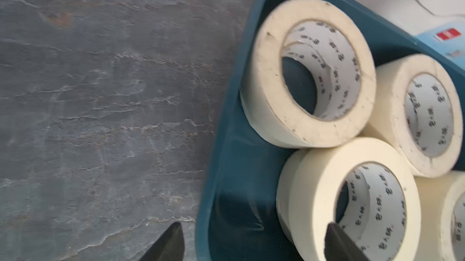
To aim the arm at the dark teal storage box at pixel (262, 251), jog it 1 cm right and 11 cm down.
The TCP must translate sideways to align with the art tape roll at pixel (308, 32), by 5 cm right.
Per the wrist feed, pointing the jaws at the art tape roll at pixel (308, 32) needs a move up.
